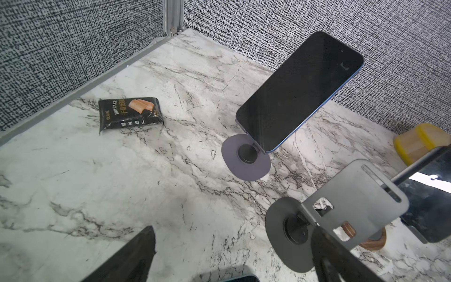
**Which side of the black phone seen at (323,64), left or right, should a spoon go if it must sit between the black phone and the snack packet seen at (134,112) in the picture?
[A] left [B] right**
A

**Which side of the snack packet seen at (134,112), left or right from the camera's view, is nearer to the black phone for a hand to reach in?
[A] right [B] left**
A

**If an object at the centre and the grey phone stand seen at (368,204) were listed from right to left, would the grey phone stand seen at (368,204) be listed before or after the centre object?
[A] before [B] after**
A

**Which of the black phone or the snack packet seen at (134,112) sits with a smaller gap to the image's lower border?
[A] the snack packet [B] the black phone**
A

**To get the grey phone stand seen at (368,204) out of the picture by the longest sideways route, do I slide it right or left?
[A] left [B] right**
A

